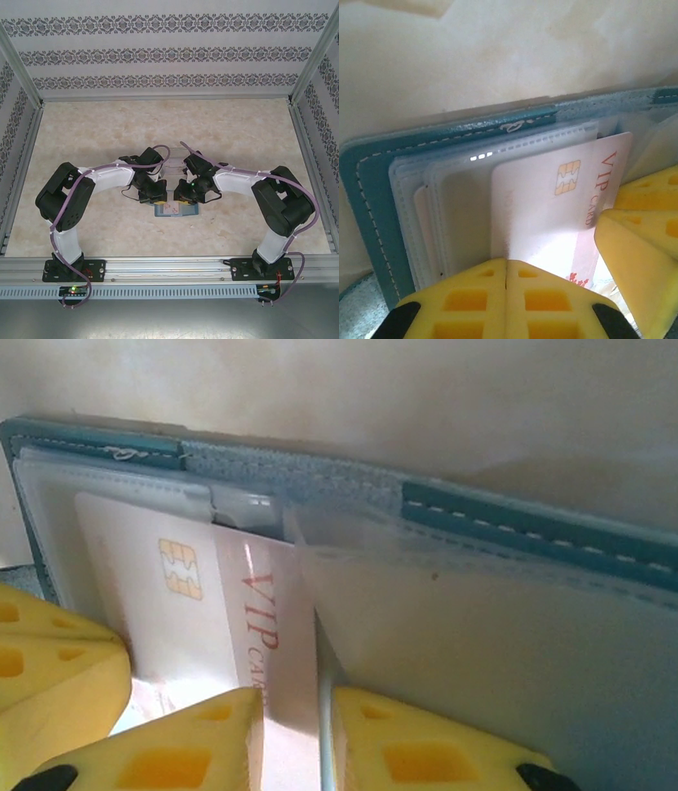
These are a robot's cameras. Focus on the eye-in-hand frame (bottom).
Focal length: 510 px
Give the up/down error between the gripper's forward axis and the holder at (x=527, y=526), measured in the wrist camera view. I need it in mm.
Up by 44 mm

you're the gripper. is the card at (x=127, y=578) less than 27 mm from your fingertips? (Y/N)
N

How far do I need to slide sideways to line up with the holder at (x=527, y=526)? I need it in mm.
Right by 28 mm

